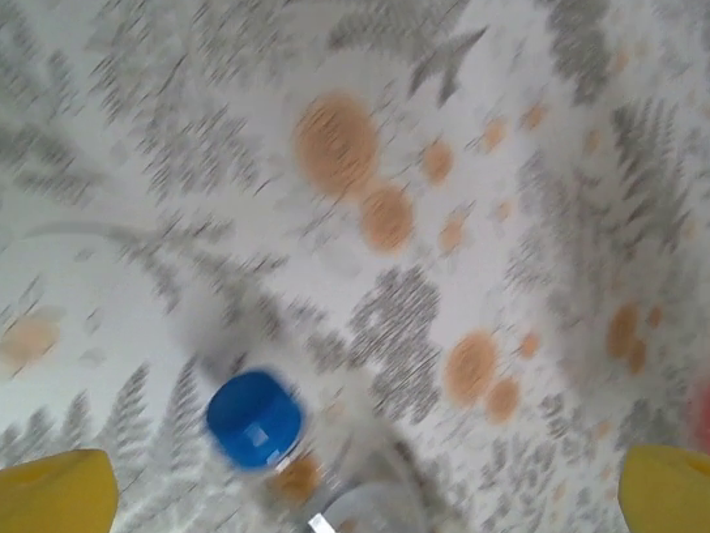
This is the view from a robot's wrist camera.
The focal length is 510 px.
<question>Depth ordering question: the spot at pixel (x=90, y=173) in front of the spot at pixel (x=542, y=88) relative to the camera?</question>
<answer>yes</answer>
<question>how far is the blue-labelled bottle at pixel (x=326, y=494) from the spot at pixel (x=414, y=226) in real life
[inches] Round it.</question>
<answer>~5 inches</answer>
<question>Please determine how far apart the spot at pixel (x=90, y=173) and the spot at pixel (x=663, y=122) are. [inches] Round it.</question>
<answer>~15 inches</answer>
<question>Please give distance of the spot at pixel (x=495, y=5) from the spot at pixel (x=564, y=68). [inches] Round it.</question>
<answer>~3 inches</answer>
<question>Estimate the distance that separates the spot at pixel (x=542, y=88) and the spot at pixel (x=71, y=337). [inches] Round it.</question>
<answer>~10 inches</answer>
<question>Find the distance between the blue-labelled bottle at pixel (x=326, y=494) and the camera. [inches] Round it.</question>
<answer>~9 inches</answer>
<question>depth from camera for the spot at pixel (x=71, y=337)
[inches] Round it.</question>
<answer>~6 inches</answer>
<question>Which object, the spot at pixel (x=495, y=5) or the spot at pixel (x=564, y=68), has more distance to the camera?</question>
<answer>the spot at pixel (x=564, y=68)</answer>
